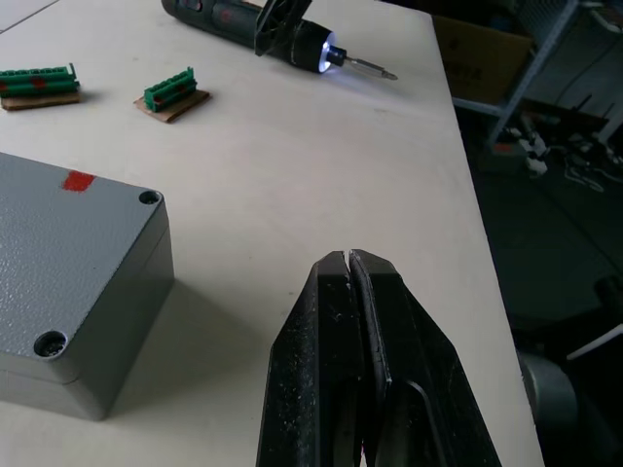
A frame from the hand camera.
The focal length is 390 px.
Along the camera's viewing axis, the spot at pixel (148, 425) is 14.5 centimeters out.
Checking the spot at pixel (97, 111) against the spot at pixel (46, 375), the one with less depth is the spot at pixel (46, 375).
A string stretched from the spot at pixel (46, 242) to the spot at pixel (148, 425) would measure 7.7 centimeters.
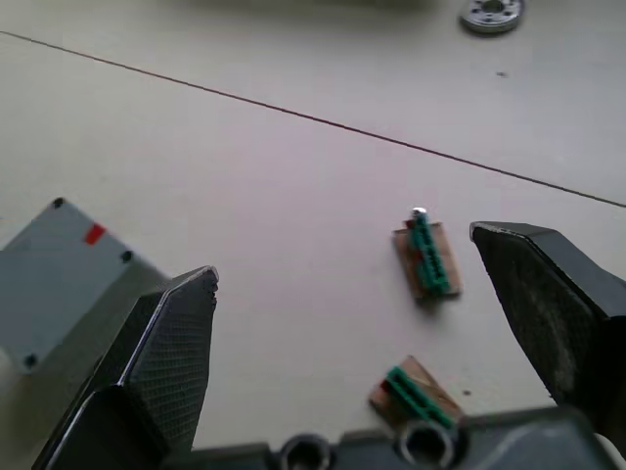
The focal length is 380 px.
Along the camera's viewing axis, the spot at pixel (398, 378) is 18.6 centimeters out.
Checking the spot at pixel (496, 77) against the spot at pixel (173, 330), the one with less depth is the spot at pixel (173, 330).
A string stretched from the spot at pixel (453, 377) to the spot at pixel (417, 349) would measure 2.1 centimeters.
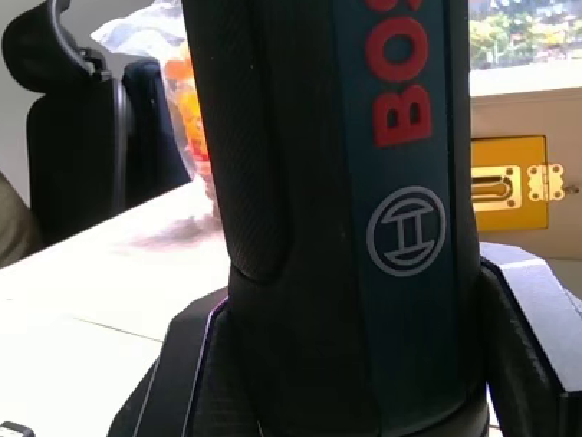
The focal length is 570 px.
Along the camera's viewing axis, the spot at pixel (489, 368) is 7.7 centimeters out.
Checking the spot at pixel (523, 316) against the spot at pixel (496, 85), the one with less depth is the spot at pixel (523, 316).
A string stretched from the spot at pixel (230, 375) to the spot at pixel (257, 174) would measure 3.0 centimeters.
